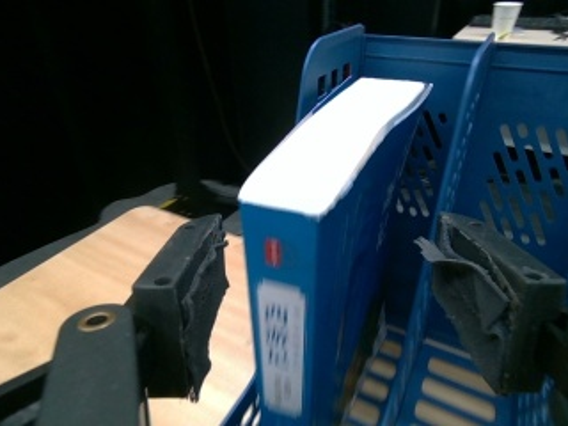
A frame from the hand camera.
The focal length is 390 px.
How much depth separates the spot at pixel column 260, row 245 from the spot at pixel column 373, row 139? It's 3.4 centimetres deeper.
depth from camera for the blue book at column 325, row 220 About 13.1 centimetres.
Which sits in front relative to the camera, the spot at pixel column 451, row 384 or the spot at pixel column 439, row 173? The spot at pixel column 439, row 173 is nearer the lens.
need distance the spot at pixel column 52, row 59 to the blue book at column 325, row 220 It's about 135.1 centimetres.
